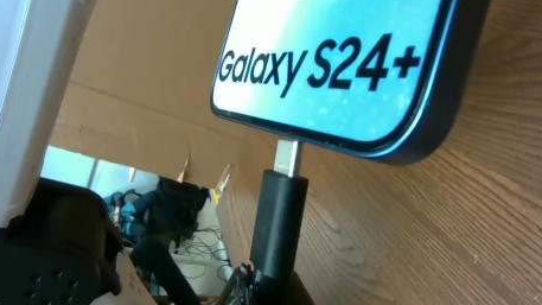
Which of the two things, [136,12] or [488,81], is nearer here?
[488,81]

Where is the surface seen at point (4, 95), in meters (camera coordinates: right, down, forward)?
(-0.158, -0.034, 0.227)

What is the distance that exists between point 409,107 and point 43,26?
0.232m

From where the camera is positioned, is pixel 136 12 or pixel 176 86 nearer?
pixel 136 12

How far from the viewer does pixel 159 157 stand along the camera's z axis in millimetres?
877

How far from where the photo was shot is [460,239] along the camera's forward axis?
13.76 inches

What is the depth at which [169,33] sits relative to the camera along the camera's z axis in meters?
0.799

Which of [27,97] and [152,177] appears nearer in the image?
[27,97]

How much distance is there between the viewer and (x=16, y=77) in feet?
0.737

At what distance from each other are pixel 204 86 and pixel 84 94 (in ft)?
0.804

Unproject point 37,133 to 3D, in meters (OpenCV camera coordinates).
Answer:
(-0.149, -0.012, 0.245)

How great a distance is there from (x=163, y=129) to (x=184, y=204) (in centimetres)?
252.6

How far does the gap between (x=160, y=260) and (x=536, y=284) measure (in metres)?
1.905

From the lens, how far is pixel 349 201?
1.659 ft

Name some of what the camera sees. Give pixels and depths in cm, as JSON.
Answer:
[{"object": "phone", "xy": [350, 31], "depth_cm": 6.4}]

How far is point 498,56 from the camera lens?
0.365 meters

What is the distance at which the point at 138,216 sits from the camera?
325.6 cm

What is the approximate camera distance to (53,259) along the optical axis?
0.266m
